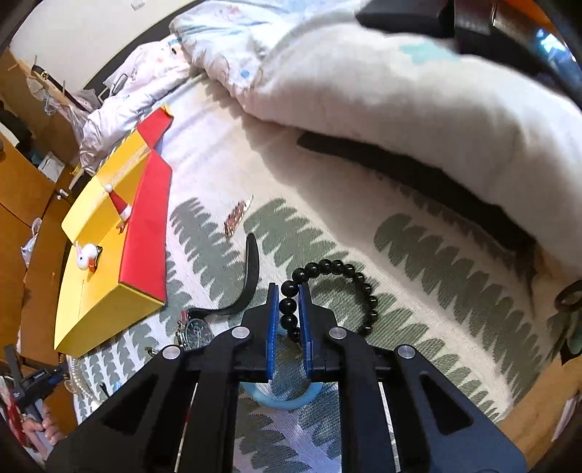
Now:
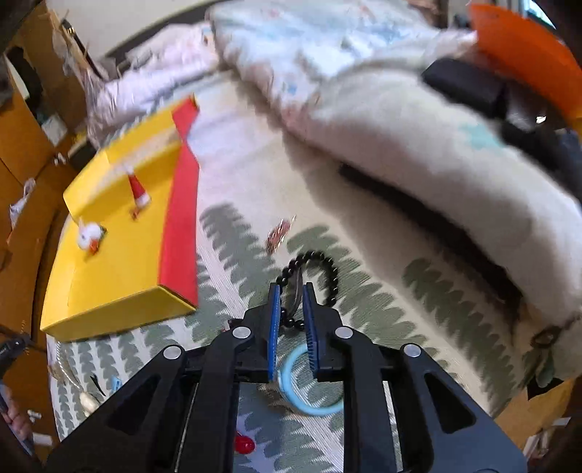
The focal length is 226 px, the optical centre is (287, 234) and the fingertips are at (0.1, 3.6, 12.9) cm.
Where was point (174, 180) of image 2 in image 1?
[138, 186]
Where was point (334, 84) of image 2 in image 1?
[275, 54]
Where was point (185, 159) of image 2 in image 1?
[153, 165]
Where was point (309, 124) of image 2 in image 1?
[258, 99]
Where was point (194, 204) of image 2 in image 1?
[164, 206]
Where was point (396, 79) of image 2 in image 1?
[331, 30]
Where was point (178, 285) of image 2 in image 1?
[142, 281]
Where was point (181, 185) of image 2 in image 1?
[146, 190]
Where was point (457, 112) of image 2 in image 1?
[396, 39]
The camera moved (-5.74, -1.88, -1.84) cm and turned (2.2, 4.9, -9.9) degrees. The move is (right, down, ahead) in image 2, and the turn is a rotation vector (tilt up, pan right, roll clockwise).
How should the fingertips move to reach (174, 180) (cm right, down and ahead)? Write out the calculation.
Same point in image 1: (138, 186)
Lens distortion: too large to triangulate
Estimated depth: about 23.3 cm
Right of the camera: about -13.0 cm
Down from the camera: about -6.2 cm
Offset = (right, down, depth) - fingertips = (-13.0, -6.2, 23.3) - (0.1, 3.6, 12.9) = (-13.1, -9.8, 10.4) cm
Is that point where the fingertips would close? no
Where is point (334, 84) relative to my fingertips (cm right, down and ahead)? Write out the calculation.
Same point in image 1: (275, 54)
Lens distortion: too large to triangulate
Estimated depth: about 24.3 cm
Right of the camera: about 6.2 cm
Down from the camera: about -19.6 cm
Offset = (right, down, depth) - fingertips = (6.2, -19.6, 24.3) - (0.1, 3.6, 12.9) = (6.1, -23.2, 11.4) cm
Is that point where the fingertips would close? no
